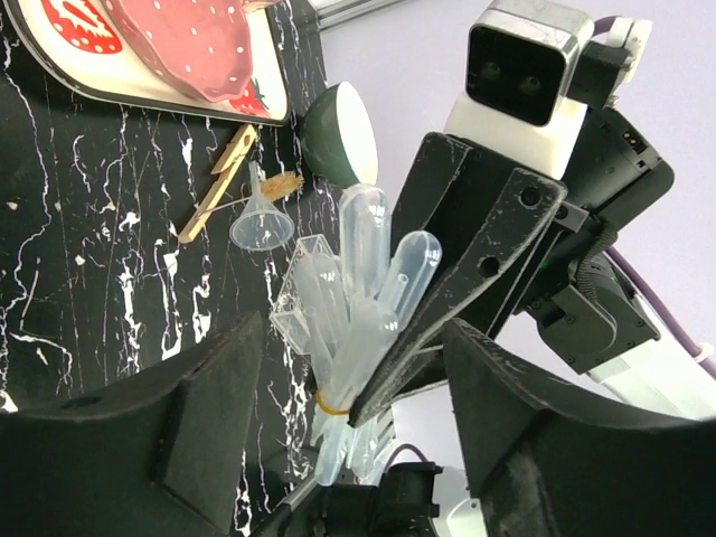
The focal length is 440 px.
<question>What is the depth value of the spot at <623, 324>? [centimetres] Just the number.</question>
<answer>27.3</answer>
<question>need distance the spot at <283, 21> to the spot at <327, 398>
[centimetres] Just the number.</question>
<answer>63.3</answer>
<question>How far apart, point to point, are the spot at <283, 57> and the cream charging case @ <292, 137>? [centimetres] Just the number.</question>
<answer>Can't see any cream charging case</answer>
<question>Of the strawberry-print tray @ <134, 84> and the spot at <248, 394>, which lies nearer to the camera?</question>
<answer>spot at <248, 394></answer>
